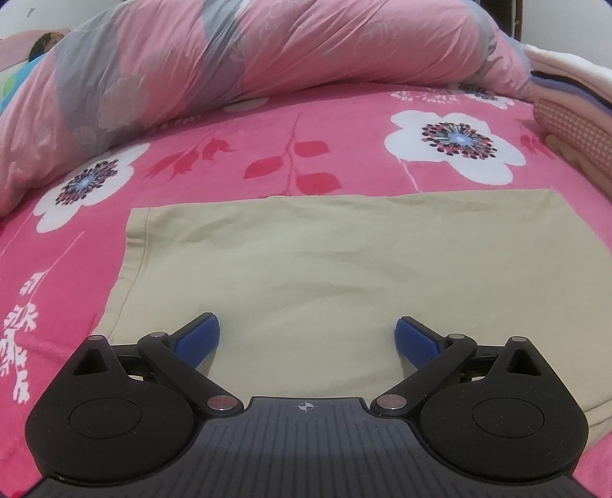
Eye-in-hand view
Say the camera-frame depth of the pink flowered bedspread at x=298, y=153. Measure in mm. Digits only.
361
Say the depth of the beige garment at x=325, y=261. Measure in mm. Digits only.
185
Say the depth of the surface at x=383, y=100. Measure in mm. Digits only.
491
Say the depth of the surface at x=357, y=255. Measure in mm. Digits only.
187
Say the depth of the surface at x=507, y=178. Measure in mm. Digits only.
300
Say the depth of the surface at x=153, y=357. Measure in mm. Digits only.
75
